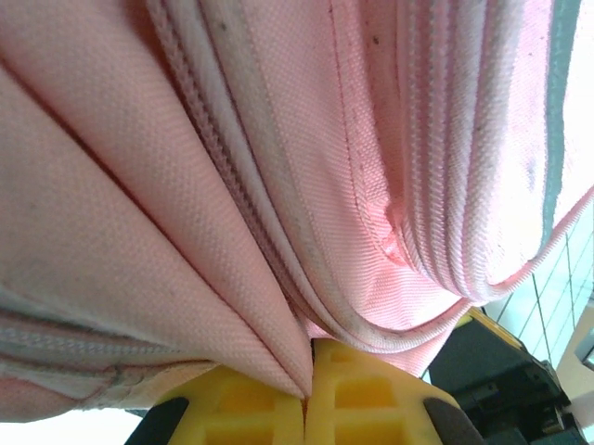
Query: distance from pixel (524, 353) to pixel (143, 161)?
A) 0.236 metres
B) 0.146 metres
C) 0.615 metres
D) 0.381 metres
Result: A
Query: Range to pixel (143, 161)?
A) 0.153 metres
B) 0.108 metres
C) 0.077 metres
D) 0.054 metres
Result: D
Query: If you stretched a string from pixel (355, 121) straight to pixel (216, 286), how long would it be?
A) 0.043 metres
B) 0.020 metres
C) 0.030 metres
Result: A
